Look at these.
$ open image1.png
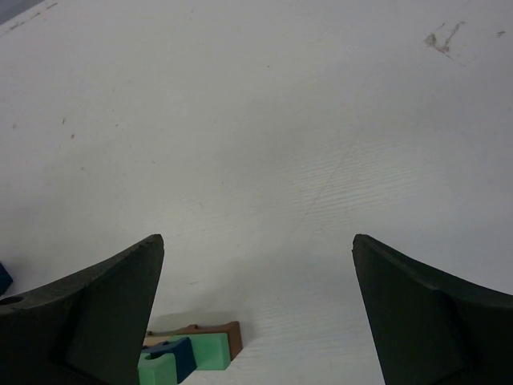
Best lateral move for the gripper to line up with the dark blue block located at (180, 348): left.
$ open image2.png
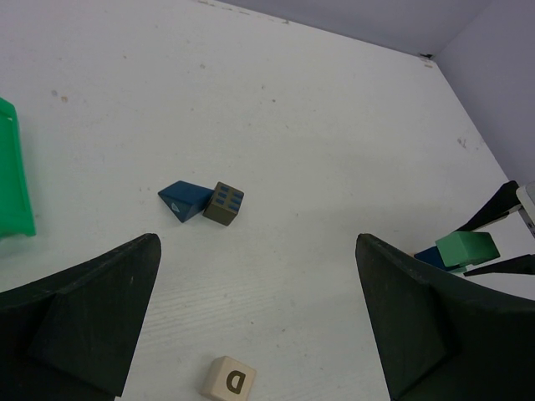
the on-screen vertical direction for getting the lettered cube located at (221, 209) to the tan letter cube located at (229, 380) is down
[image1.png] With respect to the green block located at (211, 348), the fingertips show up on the right side of the frame.
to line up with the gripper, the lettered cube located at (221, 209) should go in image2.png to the right.
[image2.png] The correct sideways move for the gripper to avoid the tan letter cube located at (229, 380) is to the right.
